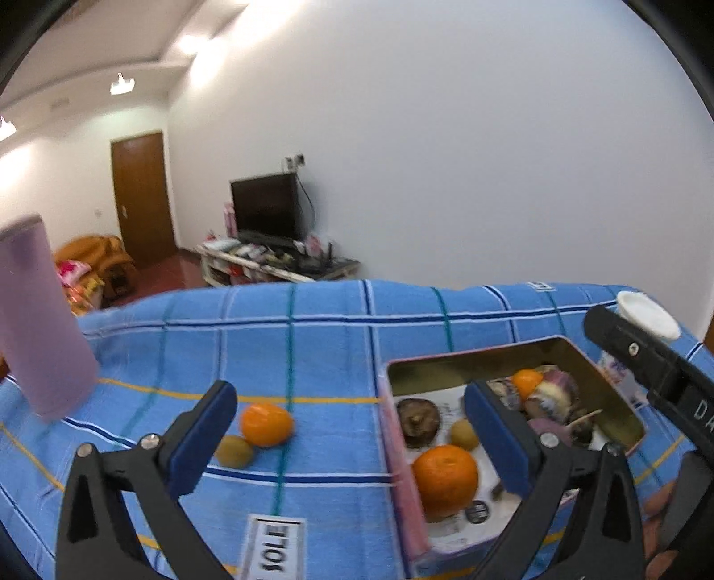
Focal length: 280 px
what depth is the tin seen at [469, 359] at
1: 218 mm 2: 55 mm 3: 432 mm 4: 110 mm
Answer: 1
what depth is the orange seen at [267, 425] at
1: 181 mm 2: 326 mm
Answer: 1
what depth is the point at [321, 226] at
1: 861 mm 2: 1677 mm
Answer: 2
what depth is the point at [312, 474] at
1: 247 mm 2: 167 mm
Answer: 2
what depth is the point at [569, 324] at
1: 178 mm 2: 88 mm 3: 125 mm 4: 252 mm
Answer: 4
what depth is the point at [539, 250] at
1: 7559 mm 2: 933 mm 3: 3763 mm 4: 1873 mm
Answer: 2
whats closer to the camera the point at [239, 107] or the point at [461, 444]
1: the point at [461, 444] 2: the point at [239, 107]
Answer: 1
What's the z-distance of the point at [415, 347] from the camera?
1: 668 mm 2: 414 mm 3: 159 mm 4: 257 mm
Answer: 4
